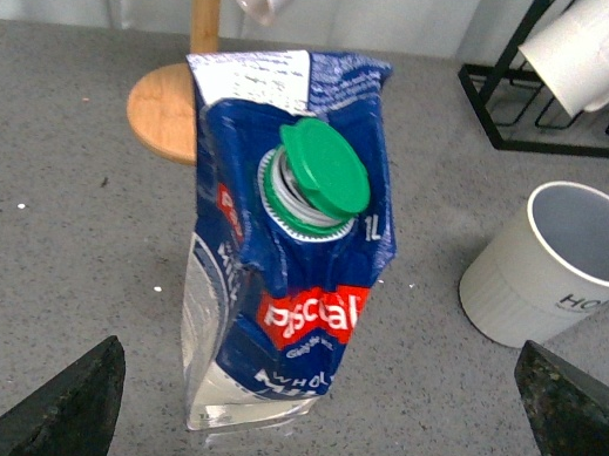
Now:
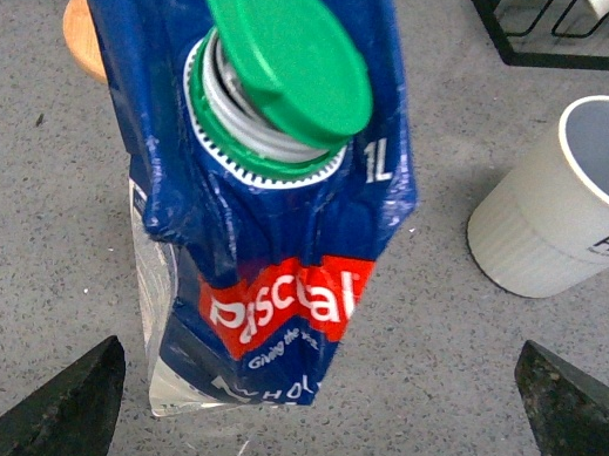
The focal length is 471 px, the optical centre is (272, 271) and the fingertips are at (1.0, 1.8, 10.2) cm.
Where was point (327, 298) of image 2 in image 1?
[340, 313]
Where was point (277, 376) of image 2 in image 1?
[304, 368]
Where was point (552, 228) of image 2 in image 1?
[525, 286]
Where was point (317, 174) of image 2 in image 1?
[336, 234]
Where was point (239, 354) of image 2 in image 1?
[281, 346]
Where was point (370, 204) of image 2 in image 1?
[367, 253]
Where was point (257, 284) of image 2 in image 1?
[296, 301]
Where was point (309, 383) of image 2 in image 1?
[325, 378]
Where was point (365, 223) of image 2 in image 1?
[364, 264]
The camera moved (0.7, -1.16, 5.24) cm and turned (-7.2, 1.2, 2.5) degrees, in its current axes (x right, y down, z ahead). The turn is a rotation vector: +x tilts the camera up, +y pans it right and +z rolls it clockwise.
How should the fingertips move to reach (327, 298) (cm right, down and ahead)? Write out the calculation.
In image 1: (340, 313)
Lens distortion: small
Corrected for the turn = (340, 313) rotated by (7.2, -1.2, -2.5) degrees = (330, 251)
Disparity in y = 251 - 298 = -47 px
Pixels from centre = 251 - 271 = -20 px
Depth = (focal length * move down - pixels from centre * move ahead) / disparity = (471 * (-1.16) - (-20) * 5.24) / (-47) = (-546.36 - (-104.8)) / (-47) = -441.56 / (-47) = 9.4 cm
Right of the camera = (x - centre x) * depth / focal length = (327 - 272) * 9.4 / 471 = 1.1 cm
Down from the camera = (y - centre y) * depth / focal length = (298 - 271) * 9.4 / 471 = 0.5 cm
Offset = (right, down, depth) - fingertips = (1.1, 0.5, 9.4) - (1.0, 1.8, 10.2) = (0.1, -1.3, -0.8) cm
Would the fingertips close on that exact spot? maybe
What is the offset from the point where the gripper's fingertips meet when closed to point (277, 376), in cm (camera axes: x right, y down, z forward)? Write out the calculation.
In image 1: (304, 368)
Lens distortion: small
Corrected for the turn = (304, 368) rotated by (7.2, -1.2, -2.5) degrees = (296, 306)
Disparity in y = 306 - 376 = -70 px
Pixels from centre = 306 - 271 = 35 px
Depth = (focal length * move down - pixels from centre * move ahead) / disparity = (471 * (-1.16) - 35 * 5.24) / (-70) = (-546.36 - 183.4) / (-70) = -729.76 / (-70) = 10.4 cm
Right of the camera = (x - centre x) * depth / focal length = (277 - 272) * 10.4 / 471 = 0.1 cm
Down from the camera = (y - centre y) * depth / focal length = (376 - 271) * 10.4 / 471 = 2.3 cm
Offset = (right, down, depth) - fingertips = (0.1, 2.3, 10.4) - (1.0, 1.8, 10.2) = (-0.9, 0.5, 0.2) cm
Would the fingertips close on that exact spot? yes
